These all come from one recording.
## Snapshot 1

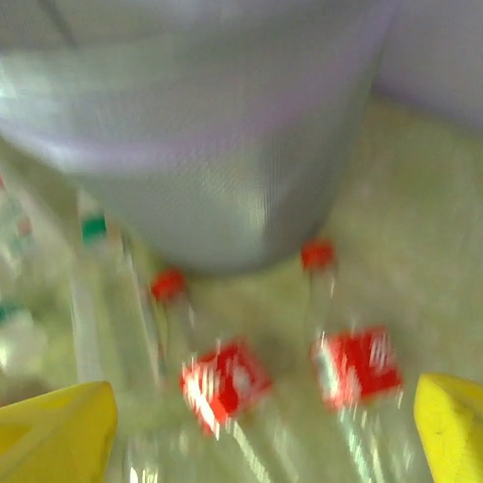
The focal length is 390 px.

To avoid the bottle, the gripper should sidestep left.
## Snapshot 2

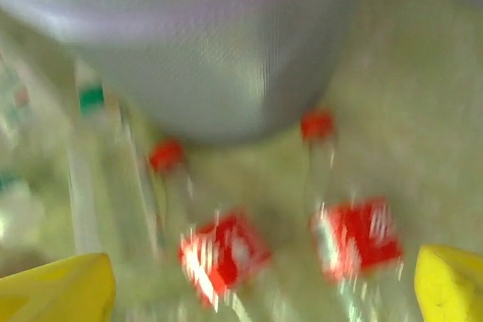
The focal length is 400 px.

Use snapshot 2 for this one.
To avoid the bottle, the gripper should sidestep left.
